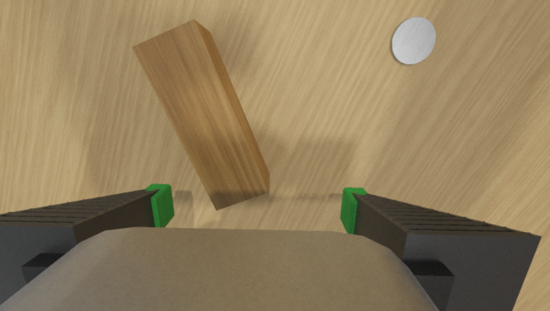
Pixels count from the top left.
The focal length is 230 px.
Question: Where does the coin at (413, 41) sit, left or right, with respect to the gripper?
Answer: right

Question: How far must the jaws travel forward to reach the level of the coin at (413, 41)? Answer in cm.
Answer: 2.9 centimetres

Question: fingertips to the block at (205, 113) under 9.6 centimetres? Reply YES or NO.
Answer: YES

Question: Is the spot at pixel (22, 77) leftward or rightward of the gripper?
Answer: left

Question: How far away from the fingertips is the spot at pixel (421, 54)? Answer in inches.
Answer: 4.6 inches

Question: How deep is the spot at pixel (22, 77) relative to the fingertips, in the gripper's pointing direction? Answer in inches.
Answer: 1.1 inches

